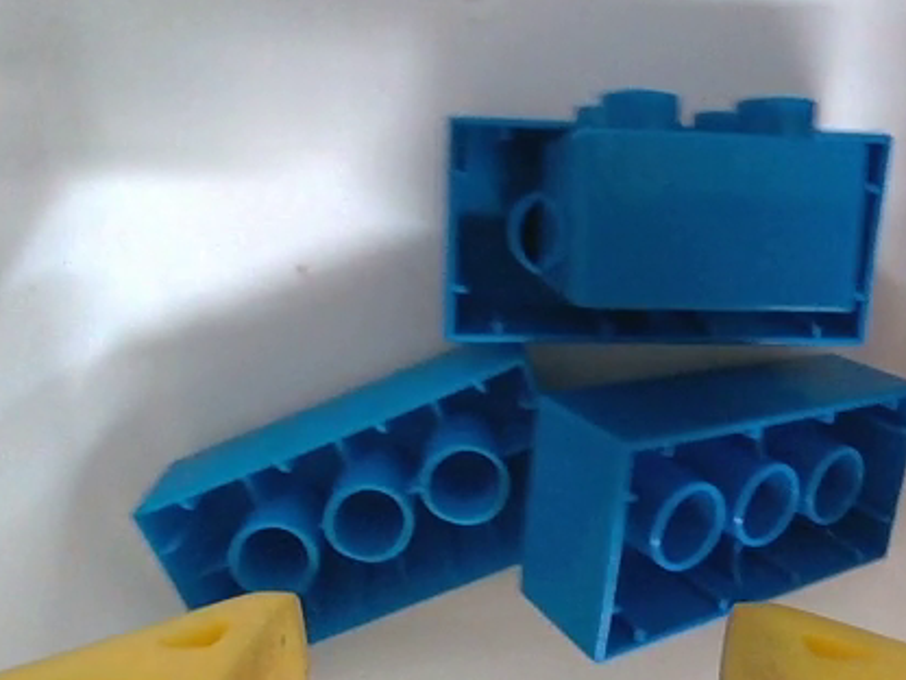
**Question:** If the blue lego at (702, 493) were pushed a little toward the left edge of the frame, would it get farther from the centre?
**Answer:** no

**Question:** For a loop over y counting down from height-1 in top-left-origin pixel coordinates, which is reached first, the blue lego at (702, 493) or the blue brick at (619, 223)?
**Answer:** the blue lego

